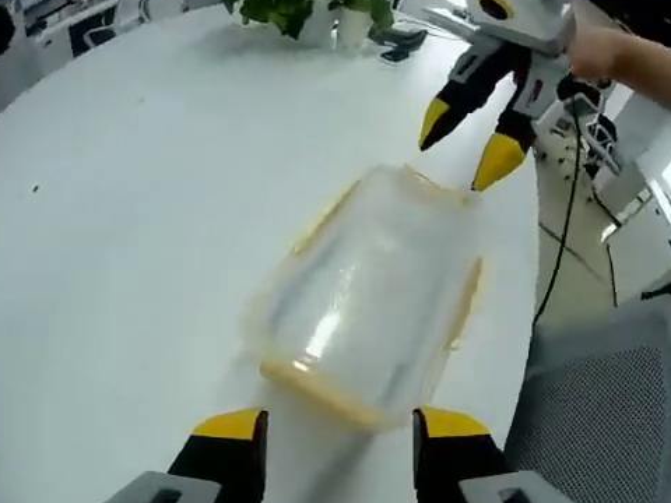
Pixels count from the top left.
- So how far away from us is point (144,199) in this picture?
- 25.0 cm
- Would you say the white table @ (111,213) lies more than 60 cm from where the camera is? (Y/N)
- N
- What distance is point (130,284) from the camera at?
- 20.3 cm
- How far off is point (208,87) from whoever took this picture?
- 38.1 cm
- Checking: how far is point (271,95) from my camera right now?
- 39.0 cm
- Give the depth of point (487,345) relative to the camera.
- 24.3 cm
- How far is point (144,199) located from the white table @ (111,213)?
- 4.0 cm
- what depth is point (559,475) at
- 14.8 cm
